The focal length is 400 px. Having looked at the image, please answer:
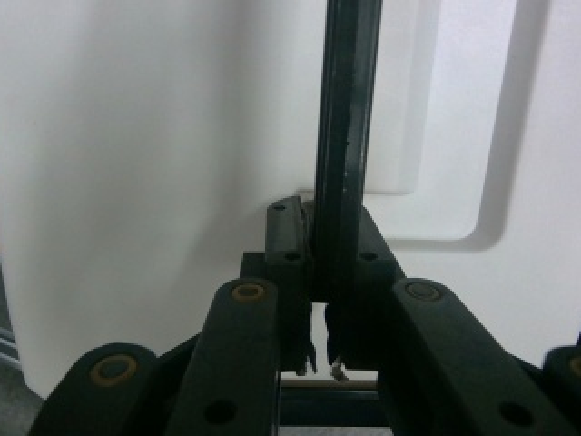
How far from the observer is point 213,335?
0.207 ft

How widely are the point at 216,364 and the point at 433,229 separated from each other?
0.15 m

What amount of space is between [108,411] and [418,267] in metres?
0.16

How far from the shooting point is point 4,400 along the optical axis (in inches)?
42.60

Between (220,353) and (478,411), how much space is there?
36 mm

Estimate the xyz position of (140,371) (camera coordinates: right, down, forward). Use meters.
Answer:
(-0.022, 0.023, 0.057)

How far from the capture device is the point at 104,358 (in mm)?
59

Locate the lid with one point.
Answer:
[146, 182]

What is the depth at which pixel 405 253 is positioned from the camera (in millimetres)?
181

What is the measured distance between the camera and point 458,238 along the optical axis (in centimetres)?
18.3

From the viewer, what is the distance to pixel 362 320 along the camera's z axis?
0.267ft

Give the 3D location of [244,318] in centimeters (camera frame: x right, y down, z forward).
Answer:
(-0.8, 1.7, 6.7)

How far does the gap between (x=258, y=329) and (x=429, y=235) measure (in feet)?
0.45

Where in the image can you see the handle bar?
(342,137)

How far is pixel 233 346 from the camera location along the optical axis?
61 mm

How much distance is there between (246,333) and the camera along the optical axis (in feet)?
0.21
